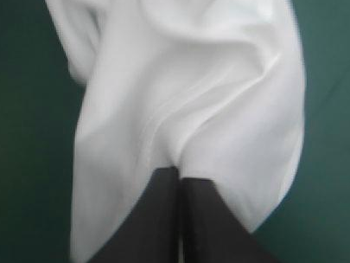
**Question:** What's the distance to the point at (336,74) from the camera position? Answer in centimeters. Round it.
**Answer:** About 19 centimeters.

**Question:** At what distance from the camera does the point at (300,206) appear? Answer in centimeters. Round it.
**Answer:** About 19 centimeters.

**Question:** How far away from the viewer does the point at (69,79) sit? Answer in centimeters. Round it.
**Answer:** About 22 centimeters.

